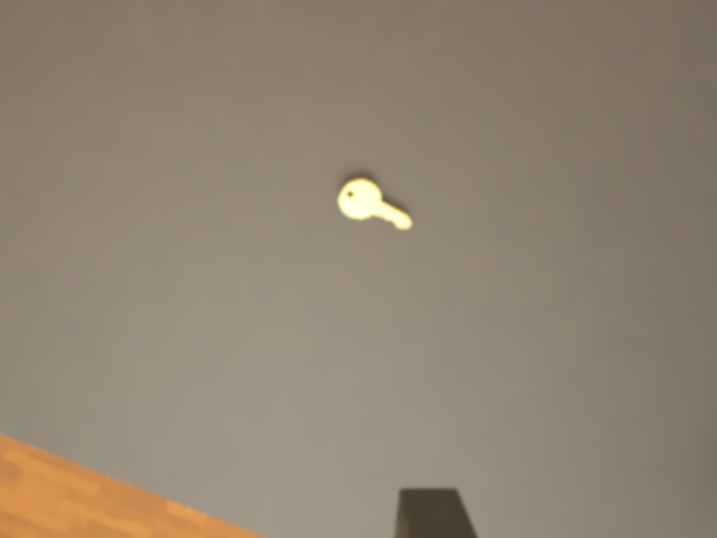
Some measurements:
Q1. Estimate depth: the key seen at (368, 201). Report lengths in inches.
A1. 15.4 in

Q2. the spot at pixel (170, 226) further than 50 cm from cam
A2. no

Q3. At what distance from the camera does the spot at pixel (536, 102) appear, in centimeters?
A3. 38.3 cm

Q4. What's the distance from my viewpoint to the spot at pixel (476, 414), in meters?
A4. 0.458 m

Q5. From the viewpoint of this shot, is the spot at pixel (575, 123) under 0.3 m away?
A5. no

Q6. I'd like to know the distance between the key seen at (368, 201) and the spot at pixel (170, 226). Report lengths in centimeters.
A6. 9.3 cm

